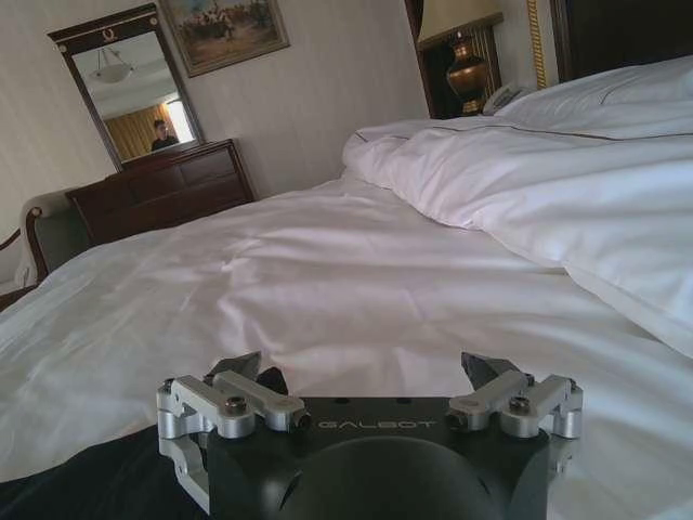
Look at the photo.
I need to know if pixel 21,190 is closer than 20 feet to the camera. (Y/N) Y.
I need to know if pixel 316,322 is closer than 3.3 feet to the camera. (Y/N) Y.
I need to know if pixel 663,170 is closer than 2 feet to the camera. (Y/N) Y.
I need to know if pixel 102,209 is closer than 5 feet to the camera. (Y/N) N.
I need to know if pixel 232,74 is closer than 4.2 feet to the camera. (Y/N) N.
